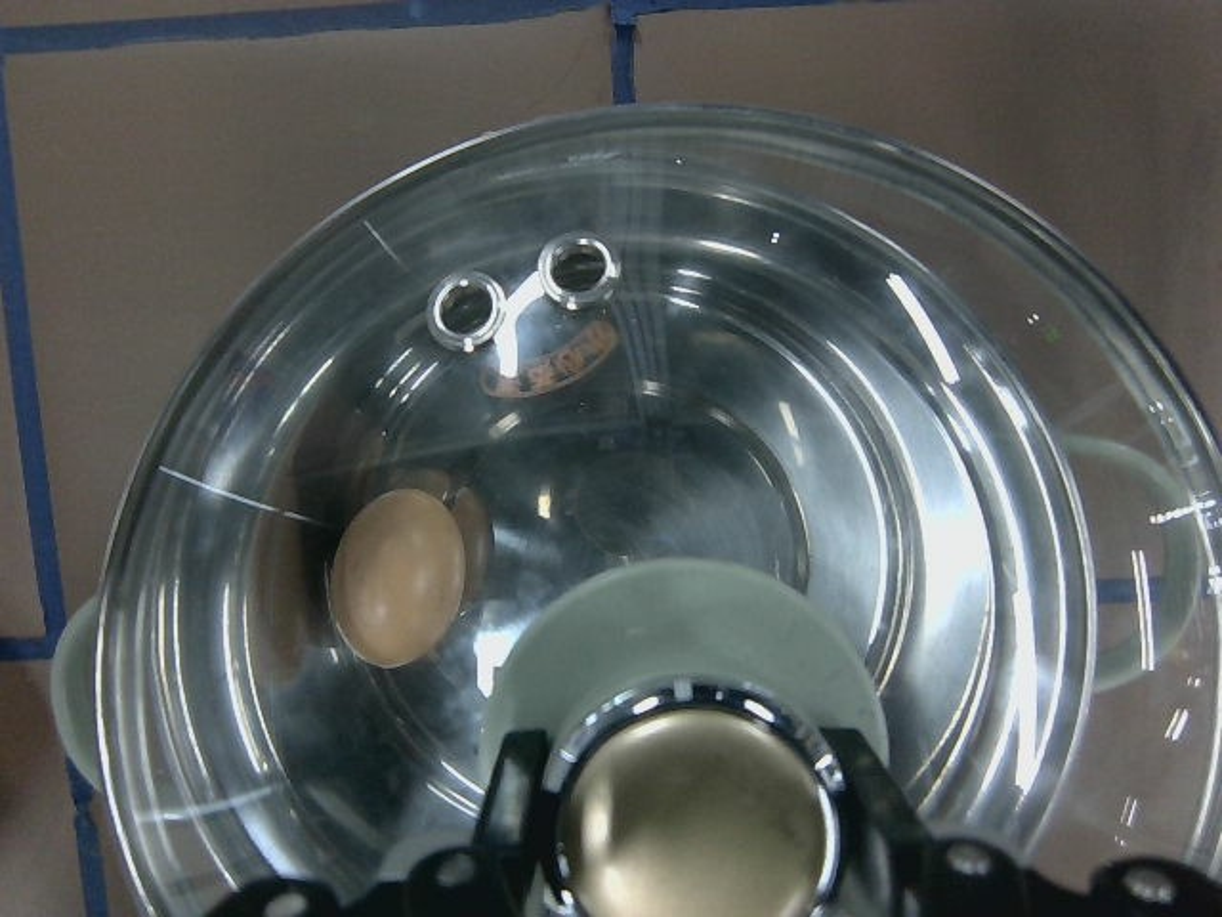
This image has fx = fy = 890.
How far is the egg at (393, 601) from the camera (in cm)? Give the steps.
Physical span: about 5.8 cm
Edge pixels: (379, 666), (418, 489)
Span in the image = sqrt((418 - 379)^2 + (666 - 489)^2) = 181 px
Depth = focal length * physical span / span in the image = 890 * 5.8 / 181 = 28.5 cm
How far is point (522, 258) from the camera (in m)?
0.23
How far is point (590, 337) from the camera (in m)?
0.27
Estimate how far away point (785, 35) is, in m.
0.34
